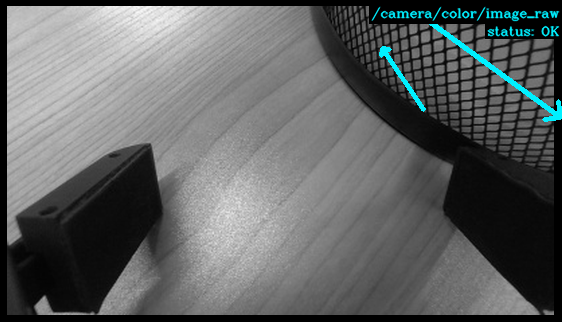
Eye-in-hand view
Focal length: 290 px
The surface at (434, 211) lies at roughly 118 millimetres from the camera.
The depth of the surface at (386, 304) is 104 millimetres.
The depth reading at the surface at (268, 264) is 108 millimetres.
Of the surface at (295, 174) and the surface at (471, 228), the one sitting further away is the surface at (295, 174).
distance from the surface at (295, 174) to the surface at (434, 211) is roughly 59 millimetres
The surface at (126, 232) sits 75 millimetres from the camera.
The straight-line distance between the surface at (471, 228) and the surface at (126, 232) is 95 millimetres.
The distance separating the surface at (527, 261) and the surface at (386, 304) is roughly 52 millimetres.
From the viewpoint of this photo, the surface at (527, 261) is 65 millimetres away.
